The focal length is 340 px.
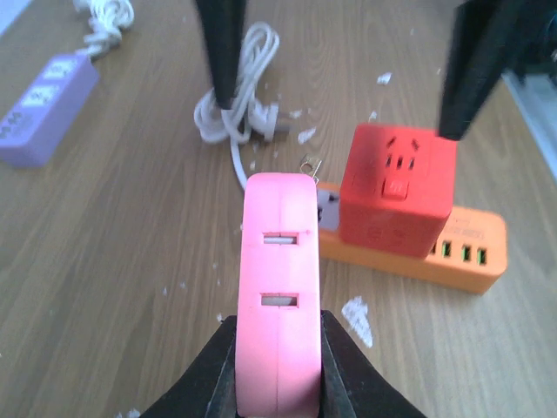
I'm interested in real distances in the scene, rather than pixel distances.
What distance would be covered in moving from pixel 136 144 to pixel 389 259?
283 millimetres

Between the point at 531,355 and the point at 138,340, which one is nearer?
the point at 531,355

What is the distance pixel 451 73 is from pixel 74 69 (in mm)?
428

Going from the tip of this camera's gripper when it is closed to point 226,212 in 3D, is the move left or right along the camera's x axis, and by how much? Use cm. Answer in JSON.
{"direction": "left", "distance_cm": 4.5}

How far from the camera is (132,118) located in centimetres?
39.0

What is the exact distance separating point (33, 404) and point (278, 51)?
1.394 feet

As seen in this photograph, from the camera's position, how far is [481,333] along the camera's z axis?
0.23 m

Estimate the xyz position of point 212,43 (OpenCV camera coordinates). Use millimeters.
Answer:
(-24, -62, 124)

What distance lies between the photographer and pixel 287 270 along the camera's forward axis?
0.08 meters

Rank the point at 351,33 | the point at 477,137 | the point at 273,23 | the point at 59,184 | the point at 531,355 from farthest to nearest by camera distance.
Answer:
the point at 273,23
the point at 351,33
the point at 59,184
the point at 477,137
the point at 531,355

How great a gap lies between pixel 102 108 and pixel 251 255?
407mm

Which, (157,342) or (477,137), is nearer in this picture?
(157,342)

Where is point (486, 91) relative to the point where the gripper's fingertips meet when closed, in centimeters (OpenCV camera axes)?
(7.8, -7.9, 3.1)

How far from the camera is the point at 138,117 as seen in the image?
39.0 cm

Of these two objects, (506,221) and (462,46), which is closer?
(462,46)

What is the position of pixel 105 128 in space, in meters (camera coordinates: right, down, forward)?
(-0.195, -0.096, 0.386)

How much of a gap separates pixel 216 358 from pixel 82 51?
0.51 meters

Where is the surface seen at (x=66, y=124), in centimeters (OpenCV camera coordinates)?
(-24.4, -10.1, 39.2)

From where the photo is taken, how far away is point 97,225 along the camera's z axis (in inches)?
12.23

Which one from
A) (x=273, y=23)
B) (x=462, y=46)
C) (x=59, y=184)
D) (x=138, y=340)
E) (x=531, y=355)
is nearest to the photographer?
(x=462, y=46)

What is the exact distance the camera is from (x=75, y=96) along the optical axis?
0.40 metres

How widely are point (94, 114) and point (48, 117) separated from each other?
0.05 metres

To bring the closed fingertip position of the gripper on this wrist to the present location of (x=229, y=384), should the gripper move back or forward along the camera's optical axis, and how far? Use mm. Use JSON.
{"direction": "back", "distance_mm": 25}

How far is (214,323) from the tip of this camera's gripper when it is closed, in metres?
0.17

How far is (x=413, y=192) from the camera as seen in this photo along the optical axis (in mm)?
184

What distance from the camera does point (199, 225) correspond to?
29.8 centimetres

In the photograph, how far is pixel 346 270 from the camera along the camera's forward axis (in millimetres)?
260
